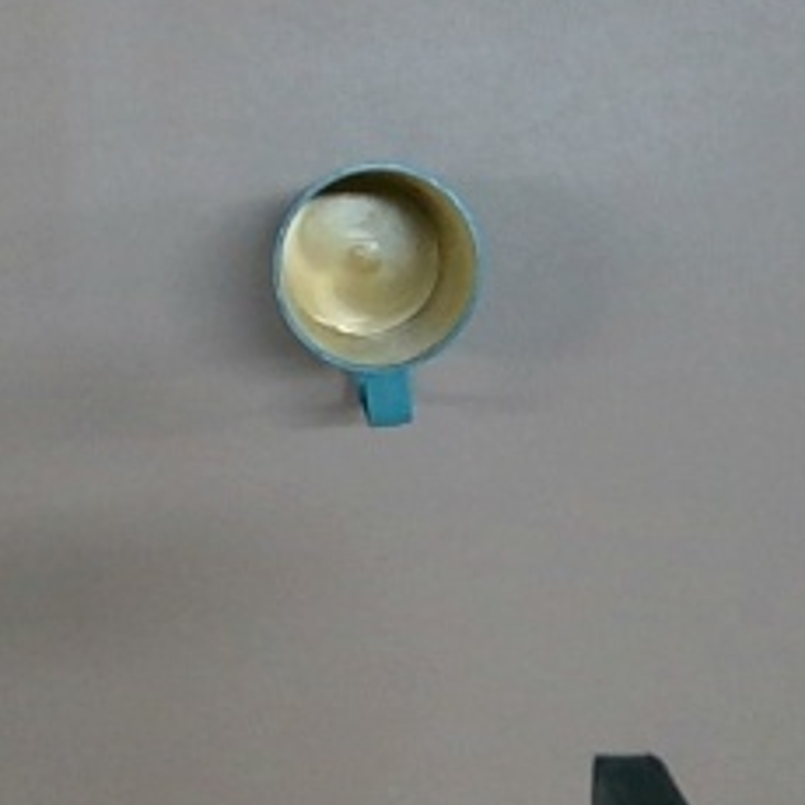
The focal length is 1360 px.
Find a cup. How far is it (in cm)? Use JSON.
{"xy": [383, 243], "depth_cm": 61.4}
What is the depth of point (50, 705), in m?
0.628
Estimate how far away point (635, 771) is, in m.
0.144
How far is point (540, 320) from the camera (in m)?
0.618
